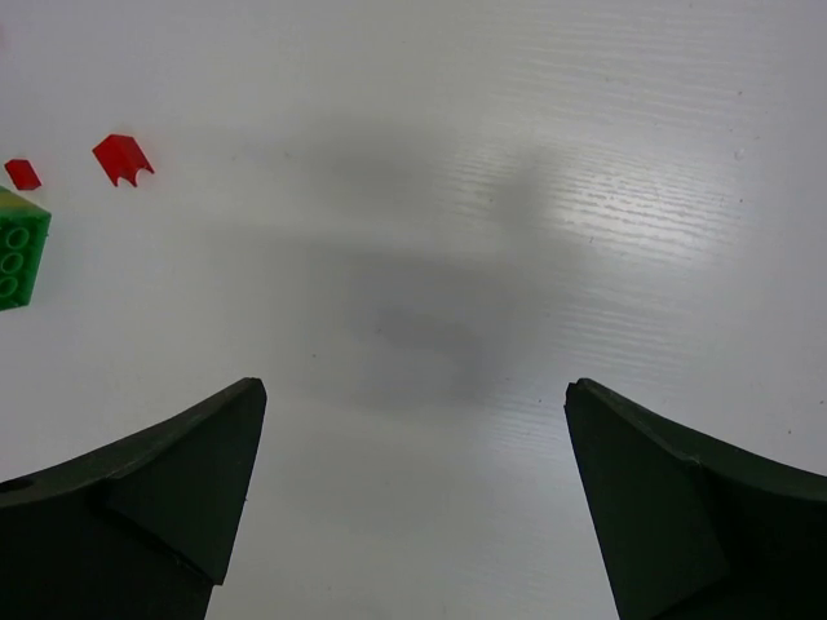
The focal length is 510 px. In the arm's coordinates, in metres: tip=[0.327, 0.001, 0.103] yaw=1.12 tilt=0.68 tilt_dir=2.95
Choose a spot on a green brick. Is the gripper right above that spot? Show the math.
Green brick: at (23, 222)
Going straight down, the gripper lands at: (463, 312)
Error right in the image ≈ -0.250 m
Error up in the image ≈ 0.047 m
Image right, in the arm's axes = (cos(yaw), sin(yaw)) = (cos(1.12), sin(1.12)) = (0.436, 0.900)
Image up, in the arm's axes = (-sin(yaw), cos(yaw)) = (-0.900, 0.436)
Move = error right * image right + error up * image up = -0.250 * (0.436, 0.900) + 0.047 * (-0.900, 0.436) = (-0.151, -0.205) m
New position = tip + move = (0.327, 0.001) + (-0.151, -0.205) = (0.176, -0.204) m
Distance to move = sqrt((-0.151)^2 + (-0.205)^2) = 0.255 m
Lined up (within 0.02 m)? 0.255 >= 0.02, so no
